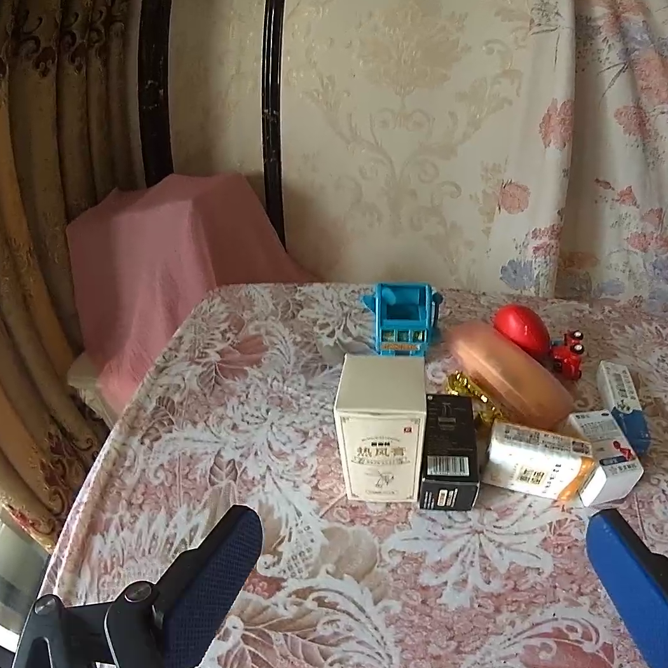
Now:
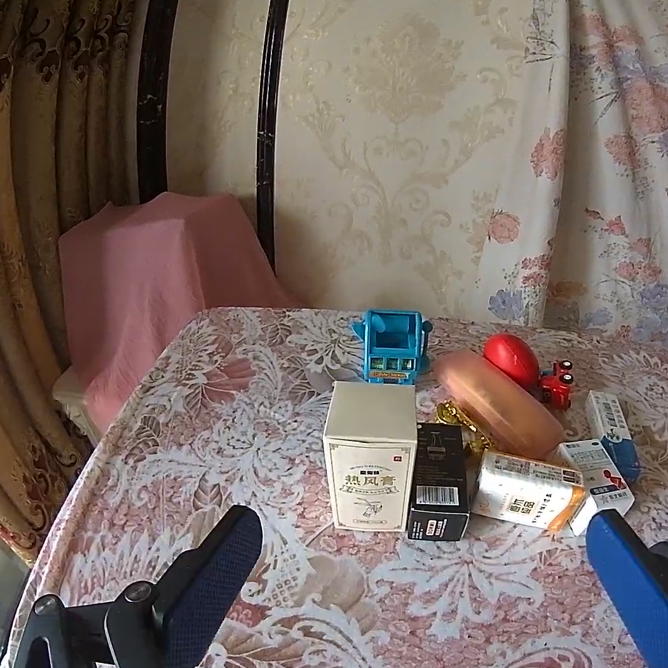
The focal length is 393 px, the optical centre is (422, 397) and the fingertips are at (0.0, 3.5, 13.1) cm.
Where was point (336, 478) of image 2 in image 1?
[347, 450]
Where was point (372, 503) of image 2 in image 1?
[384, 474]
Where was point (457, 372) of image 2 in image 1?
[468, 343]
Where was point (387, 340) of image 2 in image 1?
[398, 313]
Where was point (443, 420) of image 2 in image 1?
[454, 390]
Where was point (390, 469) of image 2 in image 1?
[401, 440]
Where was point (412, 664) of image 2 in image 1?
[422, 633]
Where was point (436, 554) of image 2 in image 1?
[447, 524]
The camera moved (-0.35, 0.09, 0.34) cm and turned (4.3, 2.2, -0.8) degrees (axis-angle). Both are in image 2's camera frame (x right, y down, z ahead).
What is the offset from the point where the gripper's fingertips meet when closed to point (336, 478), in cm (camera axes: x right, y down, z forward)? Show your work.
Same point in image 1: (347, 450)
Lens distortion: small
Without the rotation = (347, 450) rotated by (-4.3, -2.2, 0.8) degrees = (329, 480)
Parallax in x = 329 - 336 = -7 px, too small to triangulate
Depth by eye: about 22.5 cm
Right of the camera: about -5.1 cm
Down from the camera: about 4.8 cm
From the fingertips = (right, down, depth) - fingertips = (-5.1, 4.8, 22.5) - (0.0, 3.5, 13.1) = (-5.1, 1.3, 9.4) cm
Between the fingers? no
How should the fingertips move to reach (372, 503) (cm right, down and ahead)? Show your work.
Same point in image 1: (384, 474)
Lens distortion: small
Without the rotation = (384, 474) rotated by (-4.3, -2.2, 0.8) degrees = (367, 505)
Parallax in x = 367 - 372 = -5 px, too small to triangulate
Depth by eye: about 24.3 cm
Right of the camera: about -3.2 cm
Down from the camera: about 6.7 cm
From the fingertips = (right, down, depth) - fingertips = (-3.2, 6.7, 24.3) - (0.0, 3.5, 13.1) = (-3.2, 3.2, 11.2) cm
Between the fingers? no
